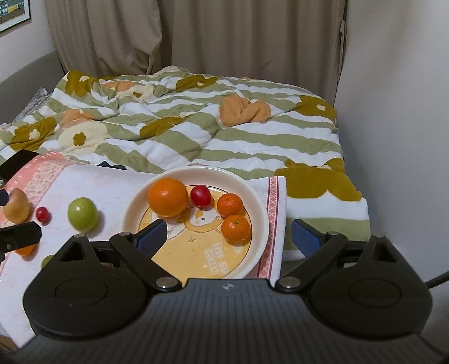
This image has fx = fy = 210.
Were the wrist camera rolled upside down about its lens axis, would the small red fruit @ (200, 193) show up to the left or right of the green apple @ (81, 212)?
left

Sliding the green apple away from the small red fruit @ (200, 193)? Push it left or right, as the camera sees it?
left

